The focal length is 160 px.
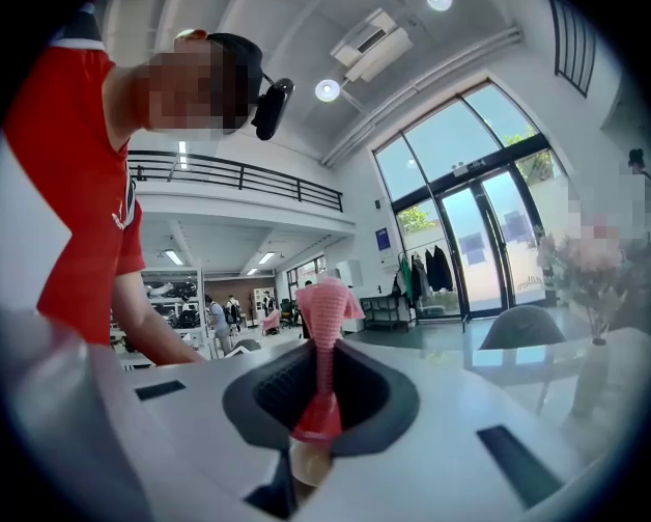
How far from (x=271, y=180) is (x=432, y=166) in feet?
11.24

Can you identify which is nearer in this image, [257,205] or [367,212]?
[257,205]

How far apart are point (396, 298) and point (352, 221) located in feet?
6.98

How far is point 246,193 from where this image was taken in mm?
2417

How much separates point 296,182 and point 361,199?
1.63 metres

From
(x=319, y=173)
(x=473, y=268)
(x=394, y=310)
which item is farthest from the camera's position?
(x=319, y=173)

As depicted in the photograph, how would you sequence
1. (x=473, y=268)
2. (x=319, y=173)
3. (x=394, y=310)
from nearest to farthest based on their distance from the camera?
(x=473, y=268)
(x=394, y=310)
(x=319, y=173)

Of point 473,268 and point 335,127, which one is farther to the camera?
point 335,127

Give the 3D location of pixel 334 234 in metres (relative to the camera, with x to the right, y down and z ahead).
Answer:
(0.211, -0.645, 3.715)

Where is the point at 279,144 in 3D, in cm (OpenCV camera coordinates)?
(-127.0, -317.3, 365.3)

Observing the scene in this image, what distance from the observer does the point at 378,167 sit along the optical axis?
11.711 feet

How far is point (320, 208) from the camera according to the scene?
11.279 ft

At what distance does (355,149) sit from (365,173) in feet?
3.18

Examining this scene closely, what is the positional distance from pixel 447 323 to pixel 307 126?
6.10m

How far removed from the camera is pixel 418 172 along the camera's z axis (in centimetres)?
286.0

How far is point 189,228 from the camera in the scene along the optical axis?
2.58 meters

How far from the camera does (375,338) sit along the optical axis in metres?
2.53

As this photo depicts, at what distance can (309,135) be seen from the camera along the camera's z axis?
4.10 meters

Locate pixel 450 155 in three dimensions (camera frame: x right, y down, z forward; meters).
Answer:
(2.504, -2.153, 2.299)

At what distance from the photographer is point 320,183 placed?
159.51 inches

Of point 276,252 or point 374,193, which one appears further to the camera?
point 276,252

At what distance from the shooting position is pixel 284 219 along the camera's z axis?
283.6cm

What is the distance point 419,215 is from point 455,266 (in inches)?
49.42
